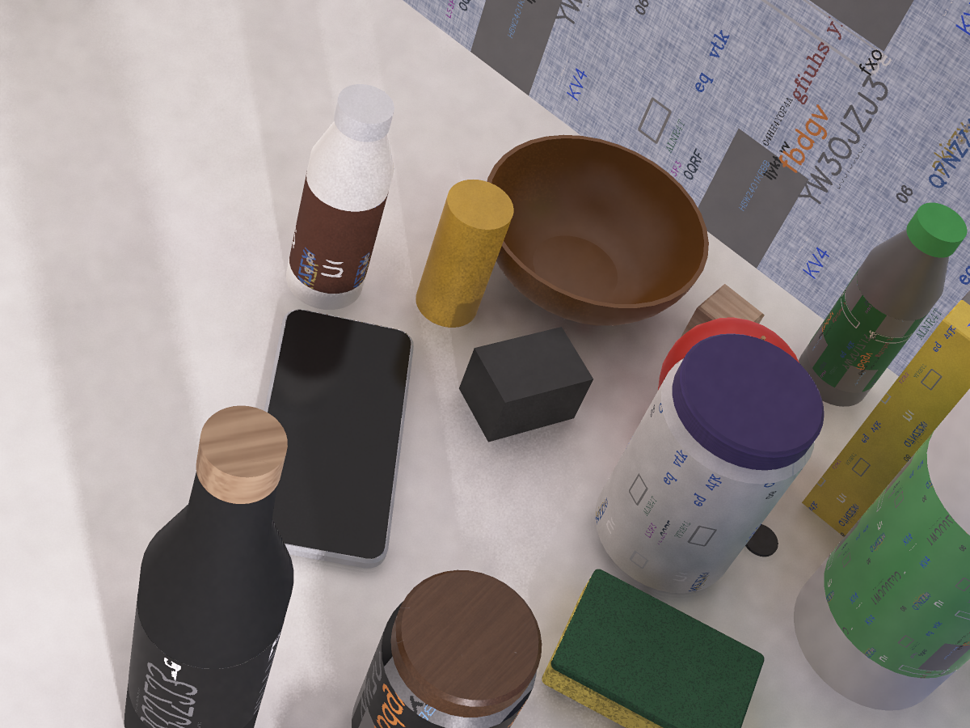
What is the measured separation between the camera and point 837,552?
750mm

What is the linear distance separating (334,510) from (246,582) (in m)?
0.213

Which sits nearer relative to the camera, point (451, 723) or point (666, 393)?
point (451, 723)

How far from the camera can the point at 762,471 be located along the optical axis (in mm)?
686

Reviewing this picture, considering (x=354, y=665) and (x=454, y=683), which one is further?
(x=354, y=665)

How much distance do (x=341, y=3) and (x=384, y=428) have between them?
1.226 ft

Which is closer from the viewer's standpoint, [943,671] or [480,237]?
[943,671]

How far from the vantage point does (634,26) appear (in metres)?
1.252

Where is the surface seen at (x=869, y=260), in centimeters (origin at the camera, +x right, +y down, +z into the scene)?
(22.3, -6.0, 82.7)

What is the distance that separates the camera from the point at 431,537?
2.493 ft

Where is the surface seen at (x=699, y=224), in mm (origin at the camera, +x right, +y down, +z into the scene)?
(134, -87, 887)

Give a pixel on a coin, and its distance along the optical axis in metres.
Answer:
(763, 542), 0.809 metres

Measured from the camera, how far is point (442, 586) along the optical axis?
62.2 centimetres

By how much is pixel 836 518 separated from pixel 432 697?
325mm

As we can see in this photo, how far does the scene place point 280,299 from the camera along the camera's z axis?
0.834 m

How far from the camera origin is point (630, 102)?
1299mm

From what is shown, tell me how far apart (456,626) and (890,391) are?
28.2cm

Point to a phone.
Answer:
(339, 434)

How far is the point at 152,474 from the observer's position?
742 millimetres
